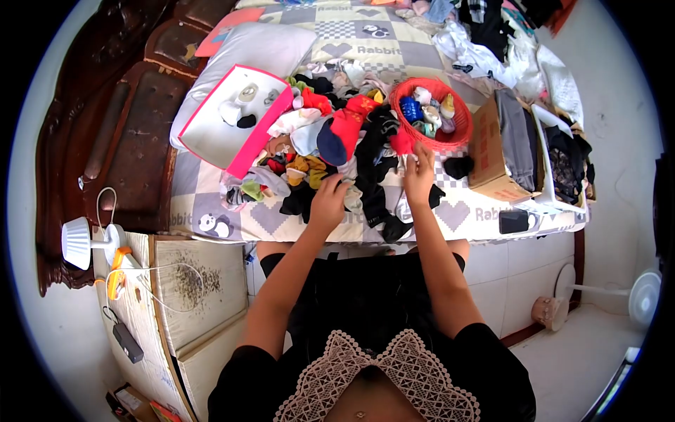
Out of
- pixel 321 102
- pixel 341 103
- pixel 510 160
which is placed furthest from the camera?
pixel 341 103

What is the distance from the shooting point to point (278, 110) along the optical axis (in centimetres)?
55.8

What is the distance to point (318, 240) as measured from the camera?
1.531 feet

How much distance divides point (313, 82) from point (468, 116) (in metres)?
0.538

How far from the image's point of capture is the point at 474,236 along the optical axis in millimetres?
627

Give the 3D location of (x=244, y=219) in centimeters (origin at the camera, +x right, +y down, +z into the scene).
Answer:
(-29.2, 3.4, 63.0)

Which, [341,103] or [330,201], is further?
[341,103]

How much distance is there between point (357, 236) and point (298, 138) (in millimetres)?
328

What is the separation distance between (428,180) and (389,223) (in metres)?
0.221

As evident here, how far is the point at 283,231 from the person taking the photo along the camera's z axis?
0.636 m

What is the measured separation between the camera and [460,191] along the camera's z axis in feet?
2.077

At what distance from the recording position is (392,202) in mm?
627

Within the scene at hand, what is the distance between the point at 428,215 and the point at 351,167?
0.264m

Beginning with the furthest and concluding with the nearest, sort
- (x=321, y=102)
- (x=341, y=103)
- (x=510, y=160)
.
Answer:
(x=341, y=103) > (x=321, y=102) > (x=510, y=160)

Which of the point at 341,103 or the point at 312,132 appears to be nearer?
the point at 312,132

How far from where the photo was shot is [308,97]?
60.3cm

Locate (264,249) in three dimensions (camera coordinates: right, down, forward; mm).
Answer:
(-231, 127, 642)

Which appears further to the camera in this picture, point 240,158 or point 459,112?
point 459,112

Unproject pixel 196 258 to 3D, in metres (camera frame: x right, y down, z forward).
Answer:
(-0.480, 0.170, 0.602)

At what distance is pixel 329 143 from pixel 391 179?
22.2 cm

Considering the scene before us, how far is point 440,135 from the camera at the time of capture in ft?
2.186

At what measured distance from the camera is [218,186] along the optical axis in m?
0.637

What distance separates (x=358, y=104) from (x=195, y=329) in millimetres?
889
